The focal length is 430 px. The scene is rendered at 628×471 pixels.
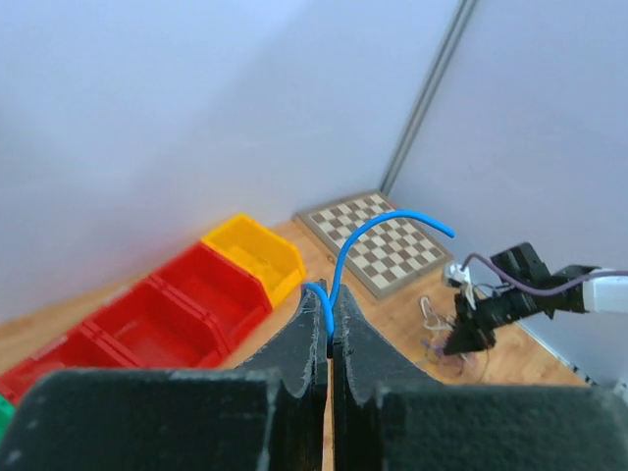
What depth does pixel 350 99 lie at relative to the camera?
0.880 m

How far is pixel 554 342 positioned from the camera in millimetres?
985

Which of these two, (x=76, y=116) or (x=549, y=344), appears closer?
(x=76, y=116)

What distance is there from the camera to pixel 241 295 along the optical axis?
0.780 m

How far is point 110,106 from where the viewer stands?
56.2 cm

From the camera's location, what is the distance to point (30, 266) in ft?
2.081

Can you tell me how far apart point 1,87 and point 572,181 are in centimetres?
96.1

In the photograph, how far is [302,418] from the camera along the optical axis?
4.6 centimetres

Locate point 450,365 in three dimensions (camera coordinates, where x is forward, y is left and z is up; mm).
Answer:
(817, -269, -255)

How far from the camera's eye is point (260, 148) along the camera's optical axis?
798 mm

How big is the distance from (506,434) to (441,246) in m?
1.070

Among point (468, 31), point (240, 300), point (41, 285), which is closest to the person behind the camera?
point (41, 285)

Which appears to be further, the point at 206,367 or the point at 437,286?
the point at 437,286

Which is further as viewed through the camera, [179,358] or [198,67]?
[179,358]

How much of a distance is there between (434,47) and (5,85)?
0.817m

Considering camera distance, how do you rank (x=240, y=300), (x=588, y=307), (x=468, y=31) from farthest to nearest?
(x=468, y=31) > (x=240, y=300) > (x=588, y=307)

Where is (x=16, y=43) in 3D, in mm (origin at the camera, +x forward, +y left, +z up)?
(456, 312, 201)

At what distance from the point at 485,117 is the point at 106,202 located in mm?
798

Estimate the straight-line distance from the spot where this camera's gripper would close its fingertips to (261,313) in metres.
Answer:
0.619

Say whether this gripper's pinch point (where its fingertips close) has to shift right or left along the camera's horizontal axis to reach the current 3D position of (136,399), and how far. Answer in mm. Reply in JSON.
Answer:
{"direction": "left", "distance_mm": 19}

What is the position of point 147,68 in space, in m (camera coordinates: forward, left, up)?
(0.563, 0.217, 0.219)

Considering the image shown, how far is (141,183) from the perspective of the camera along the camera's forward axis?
0.671 meters

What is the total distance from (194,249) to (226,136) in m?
0.208

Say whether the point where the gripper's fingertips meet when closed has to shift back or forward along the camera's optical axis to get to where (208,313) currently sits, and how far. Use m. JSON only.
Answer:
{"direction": "forward", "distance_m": 0.521}

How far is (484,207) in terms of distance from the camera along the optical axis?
102.0cm

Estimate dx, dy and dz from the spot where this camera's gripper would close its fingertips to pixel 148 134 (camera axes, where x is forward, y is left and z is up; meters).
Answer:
(0.477, 0.245, 0.165)

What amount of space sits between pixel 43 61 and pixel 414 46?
70.1 centimetres
